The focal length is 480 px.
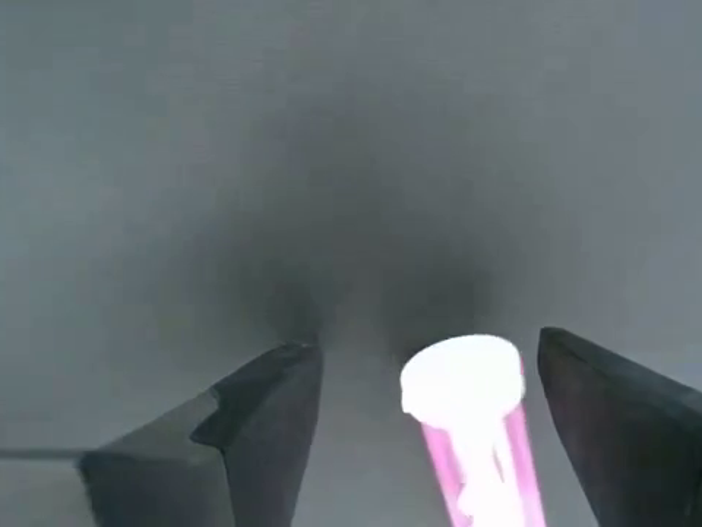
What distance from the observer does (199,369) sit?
11.6 cm

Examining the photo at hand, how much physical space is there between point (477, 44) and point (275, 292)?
2.84 inches

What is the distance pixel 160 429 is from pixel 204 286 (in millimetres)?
51

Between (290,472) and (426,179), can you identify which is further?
(426,179)

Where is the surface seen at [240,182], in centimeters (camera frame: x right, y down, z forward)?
(-2.4, -1.8, 10.7)

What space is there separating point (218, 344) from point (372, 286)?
0.129 feet

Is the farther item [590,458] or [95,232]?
[95,232]

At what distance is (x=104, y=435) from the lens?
11.9cm

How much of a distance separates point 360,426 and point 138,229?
72mm

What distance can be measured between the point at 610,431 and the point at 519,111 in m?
0.071

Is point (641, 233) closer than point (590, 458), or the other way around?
point (590, 458)

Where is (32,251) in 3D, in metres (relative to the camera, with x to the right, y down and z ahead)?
(-0.069, -0.003, 0.107)

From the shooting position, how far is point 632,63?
0.106m

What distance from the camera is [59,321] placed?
11.1cm

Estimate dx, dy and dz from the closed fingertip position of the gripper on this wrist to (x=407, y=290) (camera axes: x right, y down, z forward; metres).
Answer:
(-0.004, -0.014, 0.007)

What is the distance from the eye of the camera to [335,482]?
127 mm

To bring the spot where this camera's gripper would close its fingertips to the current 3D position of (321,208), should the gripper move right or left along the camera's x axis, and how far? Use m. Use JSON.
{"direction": "left", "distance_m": 0.025}

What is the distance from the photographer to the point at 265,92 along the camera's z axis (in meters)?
0.102

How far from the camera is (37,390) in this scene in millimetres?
115

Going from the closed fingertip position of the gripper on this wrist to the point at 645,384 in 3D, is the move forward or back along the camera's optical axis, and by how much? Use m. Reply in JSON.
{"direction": "back", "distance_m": 0.038}

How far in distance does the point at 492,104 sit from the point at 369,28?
1.25 inches

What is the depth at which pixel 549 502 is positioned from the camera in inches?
5.27

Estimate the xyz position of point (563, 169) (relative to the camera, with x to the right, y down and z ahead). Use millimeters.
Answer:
(51, -23, 111)

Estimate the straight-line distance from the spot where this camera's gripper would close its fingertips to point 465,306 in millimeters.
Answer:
17

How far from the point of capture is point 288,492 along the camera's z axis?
0.084 m
